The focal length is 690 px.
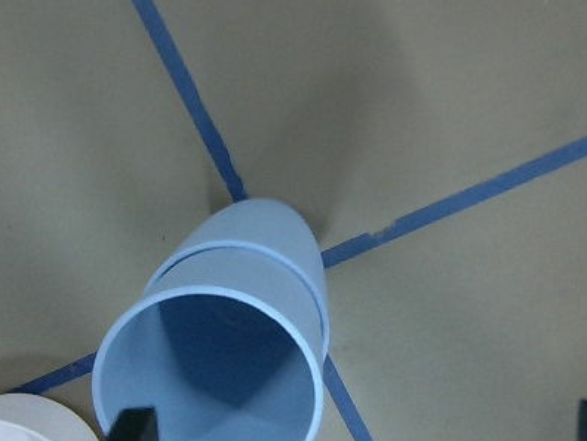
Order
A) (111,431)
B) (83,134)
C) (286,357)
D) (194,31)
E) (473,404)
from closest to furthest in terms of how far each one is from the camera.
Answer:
(111,431) < (286,357) < (194,31) < (83,134) < (473,404)

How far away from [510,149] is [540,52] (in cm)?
5.1

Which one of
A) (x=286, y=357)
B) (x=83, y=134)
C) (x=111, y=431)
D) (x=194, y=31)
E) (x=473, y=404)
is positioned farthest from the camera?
(x=473, y=404)

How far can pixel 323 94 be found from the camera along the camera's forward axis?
1.157 ft

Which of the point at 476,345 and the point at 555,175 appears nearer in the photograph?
the point at 555,175

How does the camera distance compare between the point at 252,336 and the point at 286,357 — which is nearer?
the point at 286,357

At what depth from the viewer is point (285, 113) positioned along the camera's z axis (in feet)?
1.174

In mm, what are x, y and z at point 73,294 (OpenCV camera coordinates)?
(-126, 42, 403)

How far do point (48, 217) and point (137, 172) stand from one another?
59mm

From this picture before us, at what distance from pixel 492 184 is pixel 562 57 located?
2.88 inches

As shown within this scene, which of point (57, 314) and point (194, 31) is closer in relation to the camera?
point (194, 31)

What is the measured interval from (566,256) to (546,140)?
0.066 meters

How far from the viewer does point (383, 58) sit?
34.4cm

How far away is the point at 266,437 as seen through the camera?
274 mm

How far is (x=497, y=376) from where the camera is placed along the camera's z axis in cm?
39.7

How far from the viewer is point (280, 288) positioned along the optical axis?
257 mm

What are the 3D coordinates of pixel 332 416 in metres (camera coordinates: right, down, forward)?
(0.023, 0.115, 0.416)

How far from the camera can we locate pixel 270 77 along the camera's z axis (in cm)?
35.2

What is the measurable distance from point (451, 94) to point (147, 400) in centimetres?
20.4

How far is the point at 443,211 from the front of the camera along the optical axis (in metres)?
0.368

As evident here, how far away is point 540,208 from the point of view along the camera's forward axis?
362mm

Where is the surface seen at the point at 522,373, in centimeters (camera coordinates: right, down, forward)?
(13.0, 8.6, 39.5)

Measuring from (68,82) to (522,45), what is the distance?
23.4 cm
